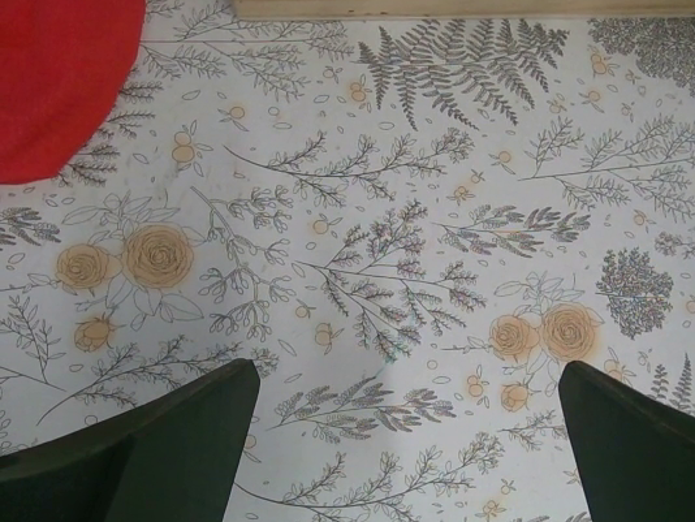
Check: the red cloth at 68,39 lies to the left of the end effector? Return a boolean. true
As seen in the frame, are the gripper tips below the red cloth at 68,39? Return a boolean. true
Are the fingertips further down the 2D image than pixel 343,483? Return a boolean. false
